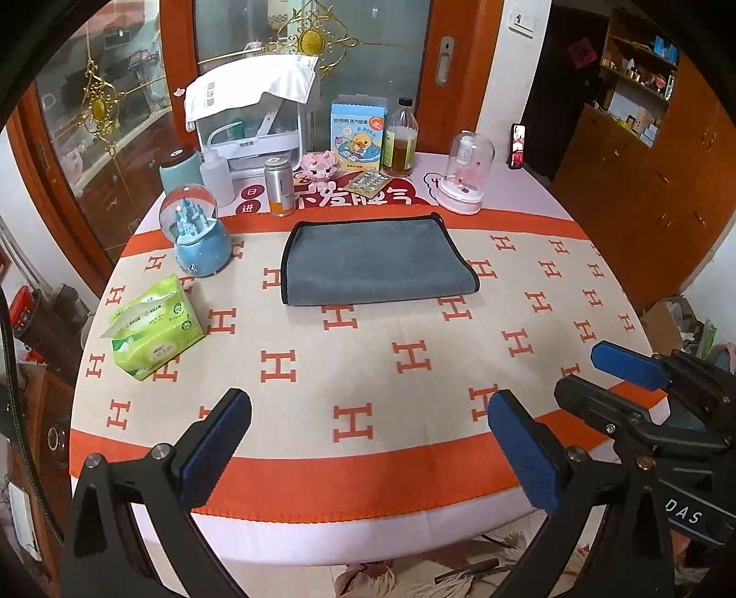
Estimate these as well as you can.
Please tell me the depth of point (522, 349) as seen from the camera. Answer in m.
roughly 0.388m
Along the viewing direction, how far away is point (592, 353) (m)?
roughly 0.141m
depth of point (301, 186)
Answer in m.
roughly 0.594m
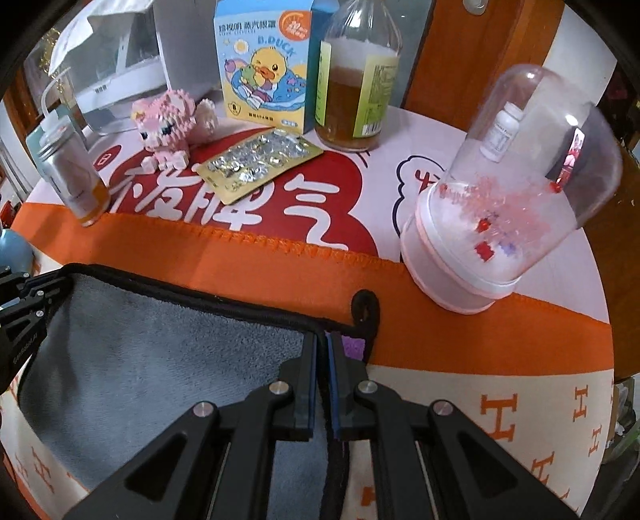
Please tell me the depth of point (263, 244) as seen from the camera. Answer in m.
roughly 0.183m
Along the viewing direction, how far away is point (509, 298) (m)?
roughly 0.182m
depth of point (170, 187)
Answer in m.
roughly 0.205m
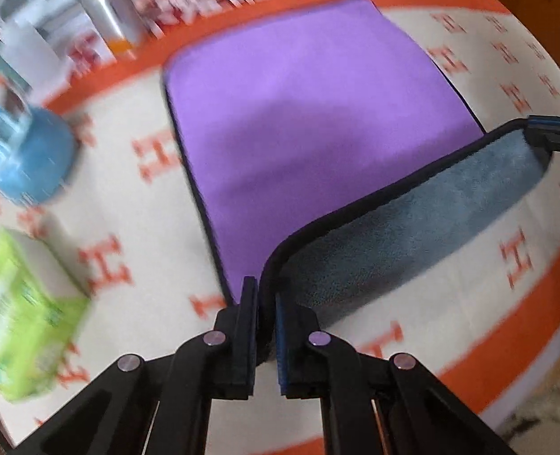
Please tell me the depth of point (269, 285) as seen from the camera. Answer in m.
roughly 0.113m
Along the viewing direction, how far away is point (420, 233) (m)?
roughly 0.164m
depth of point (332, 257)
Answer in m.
roughly 0.155m
